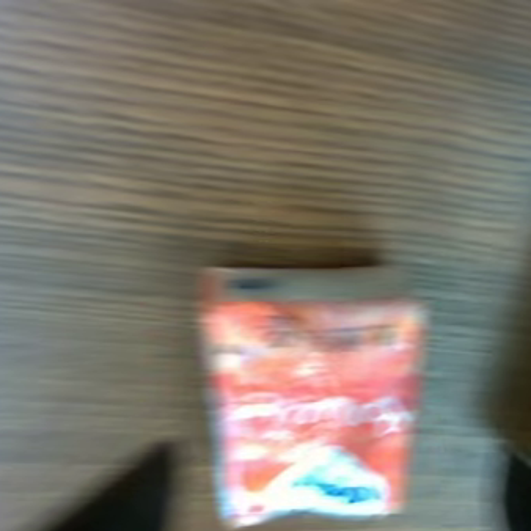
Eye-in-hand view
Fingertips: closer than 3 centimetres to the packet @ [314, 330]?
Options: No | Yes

No

